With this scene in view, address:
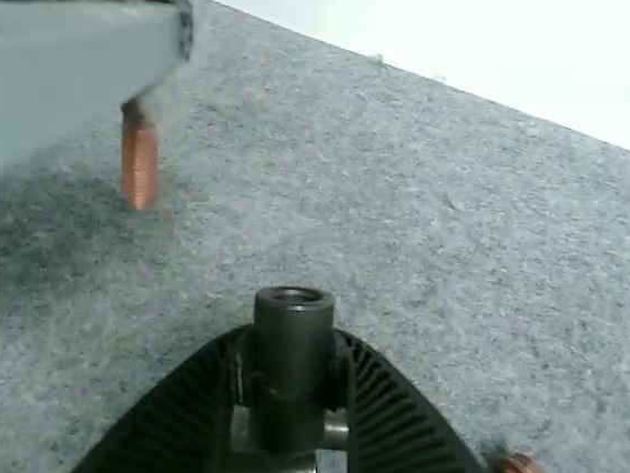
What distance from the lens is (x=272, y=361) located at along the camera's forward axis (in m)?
0.113

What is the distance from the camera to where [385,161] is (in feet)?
1.155

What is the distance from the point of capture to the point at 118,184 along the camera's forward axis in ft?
0.995

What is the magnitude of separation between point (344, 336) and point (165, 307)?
0.465 ft

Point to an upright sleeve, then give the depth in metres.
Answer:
(288, 341), 0.112 metres

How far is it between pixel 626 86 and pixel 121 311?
38.6cm

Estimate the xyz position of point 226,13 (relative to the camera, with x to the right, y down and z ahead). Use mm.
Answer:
(-91, -229, 522)

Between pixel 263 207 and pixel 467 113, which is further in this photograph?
pixel 467 113

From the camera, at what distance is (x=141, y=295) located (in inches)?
9.57

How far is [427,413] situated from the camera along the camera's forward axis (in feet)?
0.307

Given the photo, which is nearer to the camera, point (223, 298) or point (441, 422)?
point (441, 422)

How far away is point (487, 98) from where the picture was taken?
0.440 metres

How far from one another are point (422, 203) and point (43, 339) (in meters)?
0.222

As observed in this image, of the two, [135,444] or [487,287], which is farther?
[487,287]

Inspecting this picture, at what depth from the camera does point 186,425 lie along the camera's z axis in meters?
0.089

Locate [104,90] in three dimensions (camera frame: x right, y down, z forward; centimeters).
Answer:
(-4.0, -2.8, 9.6)

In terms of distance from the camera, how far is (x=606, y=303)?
27.1 cm

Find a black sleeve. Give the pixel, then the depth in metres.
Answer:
(293, 319), 0.111 metres

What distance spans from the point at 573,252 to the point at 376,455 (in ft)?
0.856
